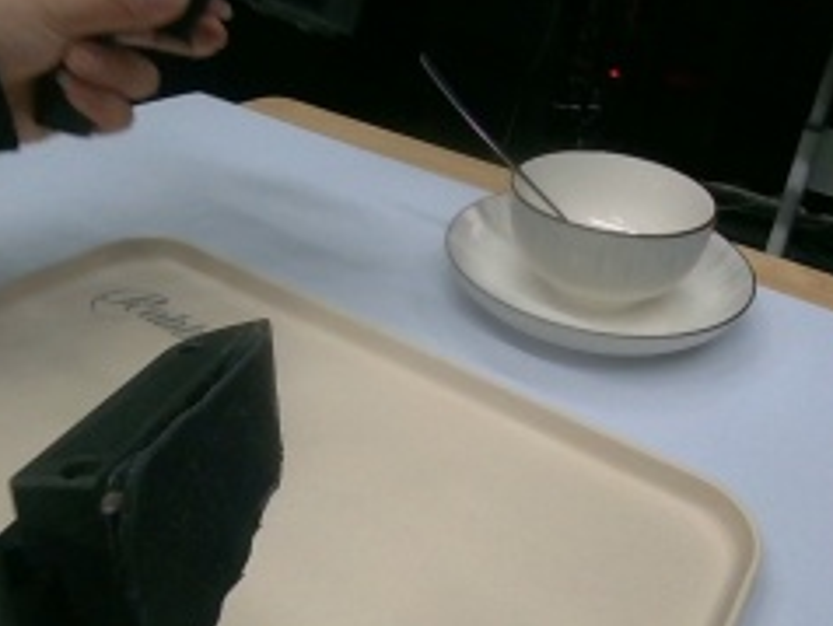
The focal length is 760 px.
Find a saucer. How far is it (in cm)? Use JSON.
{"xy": [659, 326], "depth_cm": 42.2}
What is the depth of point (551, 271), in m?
0.411
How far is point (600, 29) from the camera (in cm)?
202.4
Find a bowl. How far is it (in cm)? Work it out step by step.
Pixel: (617, 250)
Edge pixels: (512, 229), (712, 229)
Apparent span = 712 - 512 = 200 px
Actual span ~ 10.5 cm
Depth = focal length * actual span / apparent span = 760 * 10.5 / 200 = 39.9 cm
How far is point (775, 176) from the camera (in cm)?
207.1
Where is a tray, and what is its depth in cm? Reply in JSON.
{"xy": [488, 596], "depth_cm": 27.4}
